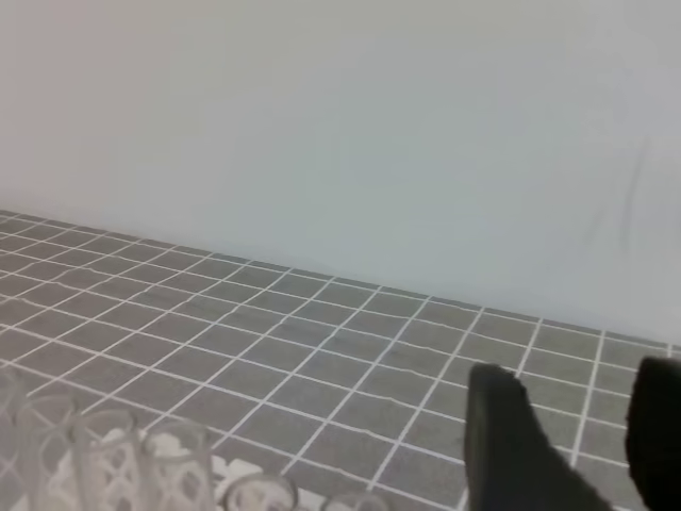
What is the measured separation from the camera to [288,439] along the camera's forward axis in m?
0.39

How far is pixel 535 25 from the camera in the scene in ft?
1.54

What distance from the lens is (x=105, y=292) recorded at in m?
0.59

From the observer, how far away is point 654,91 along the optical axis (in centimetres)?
45.3

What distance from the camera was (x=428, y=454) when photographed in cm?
38.1

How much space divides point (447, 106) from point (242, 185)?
223mm

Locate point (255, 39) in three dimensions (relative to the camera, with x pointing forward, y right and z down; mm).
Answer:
(577, -65, -207)

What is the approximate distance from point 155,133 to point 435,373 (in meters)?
0.39

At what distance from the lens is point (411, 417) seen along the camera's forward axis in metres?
0.41

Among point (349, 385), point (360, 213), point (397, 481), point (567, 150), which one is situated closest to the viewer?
point (397, 481)

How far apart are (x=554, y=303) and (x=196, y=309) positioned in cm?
30.5

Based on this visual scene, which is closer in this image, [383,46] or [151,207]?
[383,46]

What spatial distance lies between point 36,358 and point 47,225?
0.33 m

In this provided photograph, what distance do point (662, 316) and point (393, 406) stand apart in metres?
0.24

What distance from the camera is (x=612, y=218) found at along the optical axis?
0.50m

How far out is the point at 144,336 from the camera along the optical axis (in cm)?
51.4

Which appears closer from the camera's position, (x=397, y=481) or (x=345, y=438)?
(x=397, y=481)

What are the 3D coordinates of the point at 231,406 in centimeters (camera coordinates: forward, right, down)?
(42.6, -6.4, 8.7)

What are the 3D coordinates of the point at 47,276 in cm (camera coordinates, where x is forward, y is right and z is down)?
(62.7, -27.1, 0.2)

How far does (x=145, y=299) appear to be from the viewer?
580 millimetres

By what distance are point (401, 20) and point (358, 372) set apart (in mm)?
276

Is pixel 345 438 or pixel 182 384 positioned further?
pixel 182 384

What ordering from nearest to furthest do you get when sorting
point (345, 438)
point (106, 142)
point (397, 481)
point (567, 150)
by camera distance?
1. point (397, 481)
2. point (345, 438)
3. point (567, 150)
4. point (106, 142)
